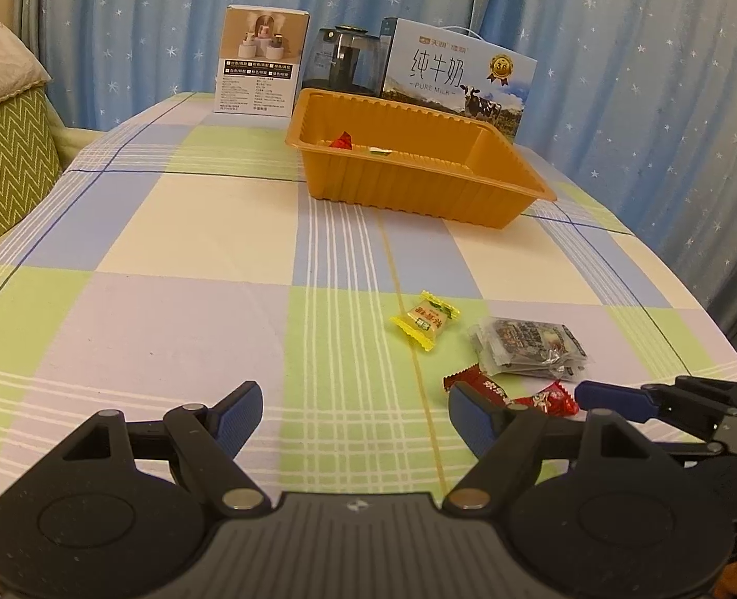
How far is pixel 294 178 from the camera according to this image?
1.300ft

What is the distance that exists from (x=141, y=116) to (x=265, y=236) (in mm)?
420

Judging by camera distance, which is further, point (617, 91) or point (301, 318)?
point (617, 91)

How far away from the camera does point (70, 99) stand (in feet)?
2.96

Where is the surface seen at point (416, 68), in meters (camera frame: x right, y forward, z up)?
(0.083, 0.567, 0.388)

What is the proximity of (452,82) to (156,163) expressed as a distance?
496mm

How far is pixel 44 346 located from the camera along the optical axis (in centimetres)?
17.0

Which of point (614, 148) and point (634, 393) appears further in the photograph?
point (614, 148)

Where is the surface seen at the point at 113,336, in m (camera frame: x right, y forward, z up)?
(-0.151, 0.193, -0.023)

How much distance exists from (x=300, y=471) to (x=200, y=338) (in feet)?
0.33

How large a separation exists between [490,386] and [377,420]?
6.9cm

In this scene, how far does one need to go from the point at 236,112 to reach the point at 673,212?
120.8cm

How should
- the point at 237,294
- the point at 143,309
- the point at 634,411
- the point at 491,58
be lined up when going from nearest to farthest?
the point at 634,411 → the point at 143,309 → the point at 237,294 → the point at 491,58

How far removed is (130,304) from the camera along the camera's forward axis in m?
0.21

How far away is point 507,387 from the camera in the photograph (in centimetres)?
22.7

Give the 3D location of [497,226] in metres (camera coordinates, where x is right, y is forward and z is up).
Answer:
(0.142, 0.403, 0.080)

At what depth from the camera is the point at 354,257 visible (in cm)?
30.7

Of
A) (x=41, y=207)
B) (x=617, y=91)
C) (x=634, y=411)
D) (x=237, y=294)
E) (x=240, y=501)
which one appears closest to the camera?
(x=240, y=501)

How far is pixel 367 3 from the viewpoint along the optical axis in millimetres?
733

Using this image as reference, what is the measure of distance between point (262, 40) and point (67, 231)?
0.44m

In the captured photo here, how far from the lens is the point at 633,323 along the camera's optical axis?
0.33 metres

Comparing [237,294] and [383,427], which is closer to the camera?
[383,427]

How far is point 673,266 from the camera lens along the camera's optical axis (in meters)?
0.95
